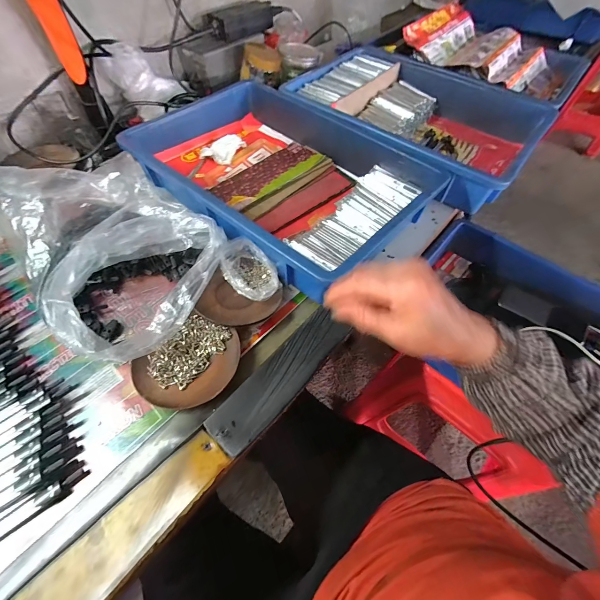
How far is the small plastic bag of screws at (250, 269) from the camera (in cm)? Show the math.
Edge pixels: (225, 246), (271, 296)
True size: about 8.7 cm
Size in the image = sqrt((271 - 225)^2 + (296 - 246)^2) = 68 px
Focal length: about 290 px
Depth = focal length * true size / size in the image = 290 * 8.7 / 68 = 37.1 cm
